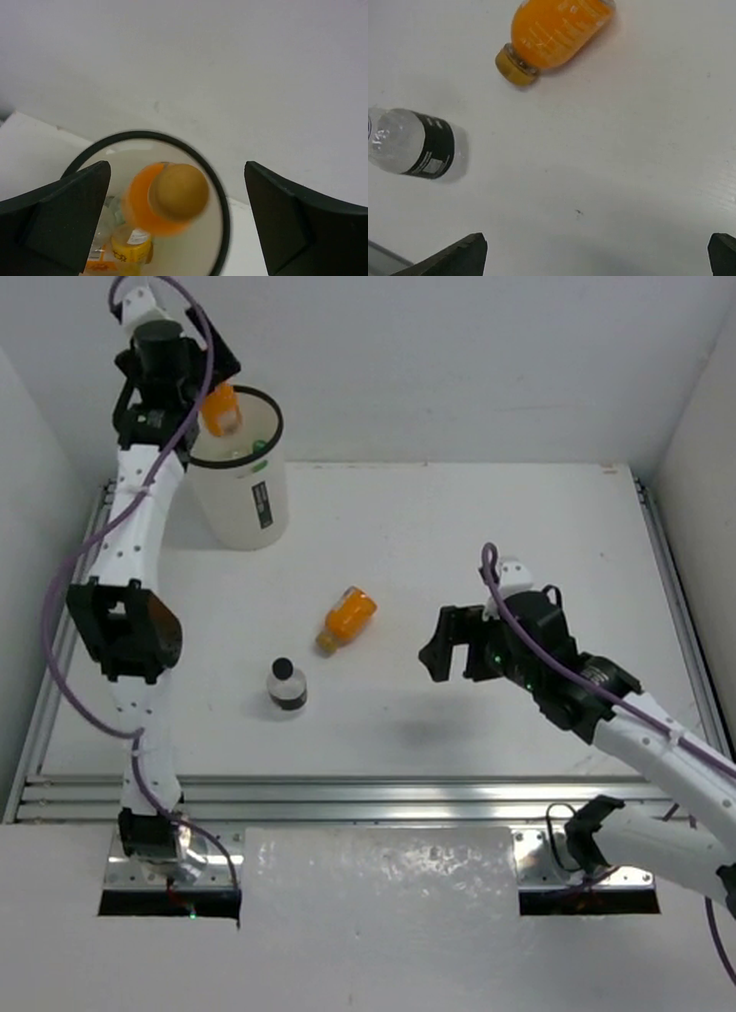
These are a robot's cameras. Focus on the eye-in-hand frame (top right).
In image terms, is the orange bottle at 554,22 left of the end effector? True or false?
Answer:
True.
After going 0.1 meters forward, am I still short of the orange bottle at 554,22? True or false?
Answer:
True.
